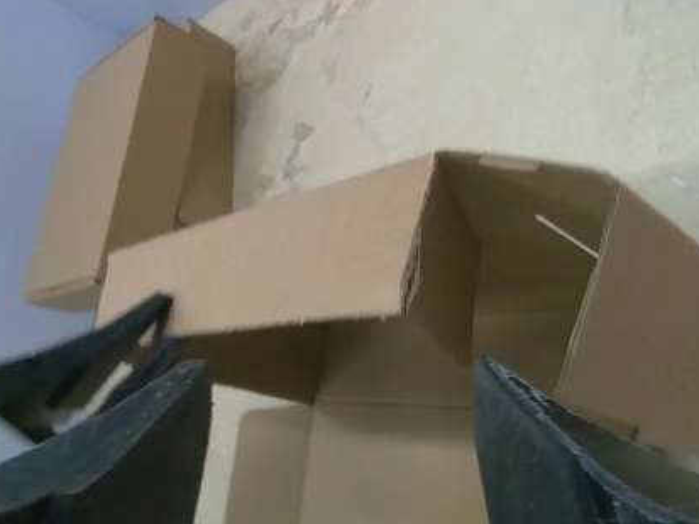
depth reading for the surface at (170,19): 34.9 in
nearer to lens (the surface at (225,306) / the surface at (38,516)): the surface at (38,516)
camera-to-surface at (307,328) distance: 19.2 in
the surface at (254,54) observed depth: 28.7 in
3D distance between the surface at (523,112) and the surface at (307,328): 8.3 in
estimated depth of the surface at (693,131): 13.9 in
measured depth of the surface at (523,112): 17.3 in
